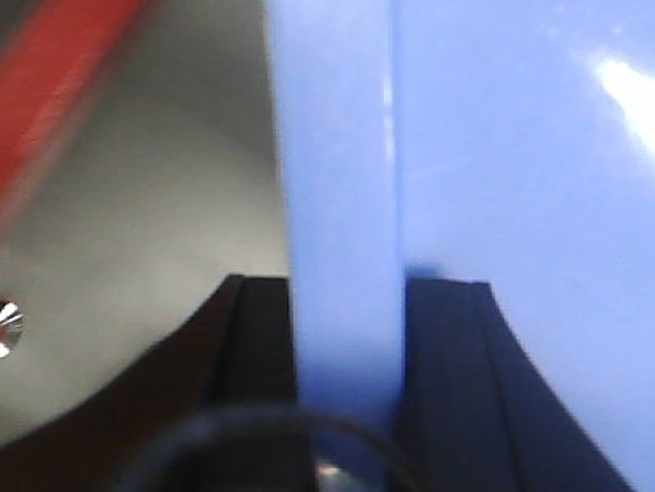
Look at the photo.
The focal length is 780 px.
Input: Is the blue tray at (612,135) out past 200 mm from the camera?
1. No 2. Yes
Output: 1.
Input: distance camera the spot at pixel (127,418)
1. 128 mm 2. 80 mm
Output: 2.
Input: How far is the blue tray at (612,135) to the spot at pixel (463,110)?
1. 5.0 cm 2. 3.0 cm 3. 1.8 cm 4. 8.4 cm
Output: 2.
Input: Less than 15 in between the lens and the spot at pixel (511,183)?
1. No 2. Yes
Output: 2.
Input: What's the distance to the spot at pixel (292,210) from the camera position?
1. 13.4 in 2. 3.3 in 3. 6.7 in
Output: 2.
